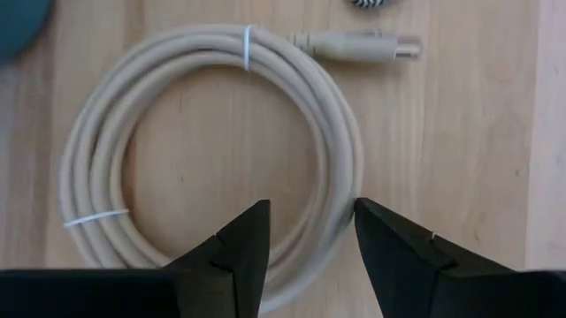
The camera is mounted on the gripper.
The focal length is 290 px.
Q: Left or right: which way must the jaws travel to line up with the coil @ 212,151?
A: Left.
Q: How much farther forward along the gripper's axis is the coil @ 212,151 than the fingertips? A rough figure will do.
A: 4 centimetres.
